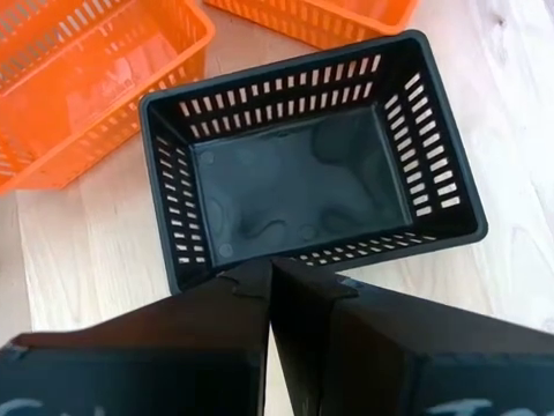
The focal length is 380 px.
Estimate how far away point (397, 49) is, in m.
0.195
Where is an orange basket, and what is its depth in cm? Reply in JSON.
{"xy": [38, 69], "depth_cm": 27.2}
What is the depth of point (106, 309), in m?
0.240
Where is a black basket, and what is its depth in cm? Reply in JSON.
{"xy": [307, 163], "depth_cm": 23.9}
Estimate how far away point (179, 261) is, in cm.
18.8
